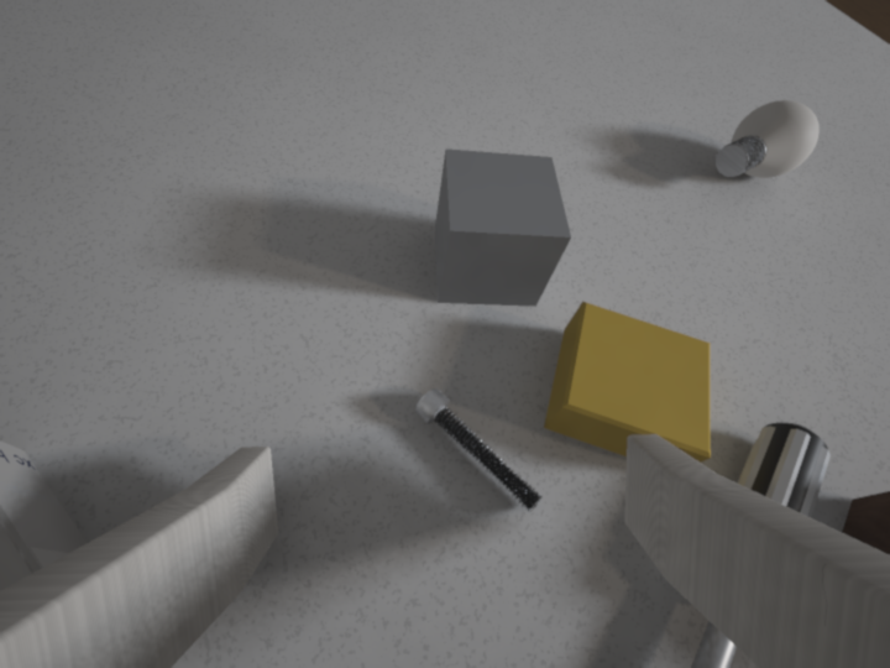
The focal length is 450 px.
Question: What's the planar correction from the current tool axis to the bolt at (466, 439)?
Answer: 5 millimetres to the right, then 5 millimetres up

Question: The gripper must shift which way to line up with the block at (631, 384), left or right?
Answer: Right

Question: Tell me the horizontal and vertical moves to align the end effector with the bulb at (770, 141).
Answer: 136 millimetres to the right, then 104 millimetres up

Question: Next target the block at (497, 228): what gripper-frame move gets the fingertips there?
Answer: 14 millimetres to the right, then 63 millimetres up, then 28 millimetres forward

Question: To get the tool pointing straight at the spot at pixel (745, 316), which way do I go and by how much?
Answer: 111 millimetres to the right, then 34 millimetres up

